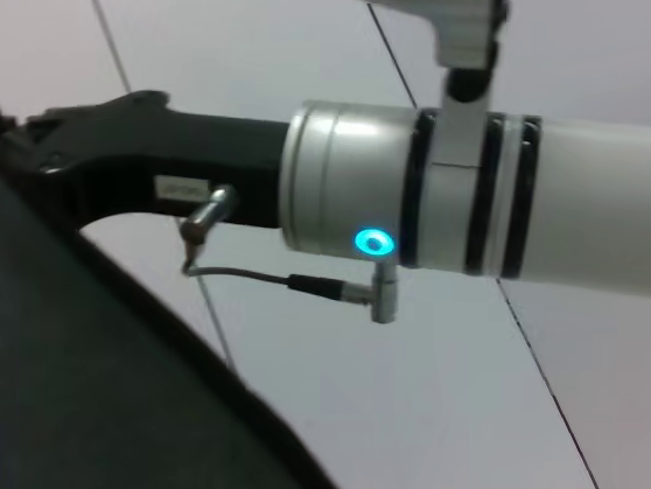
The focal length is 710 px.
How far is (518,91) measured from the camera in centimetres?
75.5

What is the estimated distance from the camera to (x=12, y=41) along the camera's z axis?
511 mm

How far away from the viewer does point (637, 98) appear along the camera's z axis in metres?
0.691

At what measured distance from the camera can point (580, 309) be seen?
73.0cm

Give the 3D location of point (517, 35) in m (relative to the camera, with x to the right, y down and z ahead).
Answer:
(0.200, -0.218, 0.752)

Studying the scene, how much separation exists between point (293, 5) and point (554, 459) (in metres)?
0.513

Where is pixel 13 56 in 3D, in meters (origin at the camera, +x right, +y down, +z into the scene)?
(-0.222, -0.134, 0.508)

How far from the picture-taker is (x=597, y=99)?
711 mm

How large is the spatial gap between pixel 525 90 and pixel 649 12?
0.131 m

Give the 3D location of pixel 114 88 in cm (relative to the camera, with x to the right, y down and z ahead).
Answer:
(-16.3, -12.2, 55.3)

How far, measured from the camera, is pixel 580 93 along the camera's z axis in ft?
2.364

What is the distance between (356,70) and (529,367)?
1.133 ft

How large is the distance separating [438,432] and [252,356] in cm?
19.5

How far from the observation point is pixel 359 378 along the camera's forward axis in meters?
0.620

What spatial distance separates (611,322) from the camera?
71.2cm

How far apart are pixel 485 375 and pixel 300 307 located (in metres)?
0.209

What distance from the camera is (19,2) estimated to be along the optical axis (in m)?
0.525

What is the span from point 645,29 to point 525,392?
14.40 inches
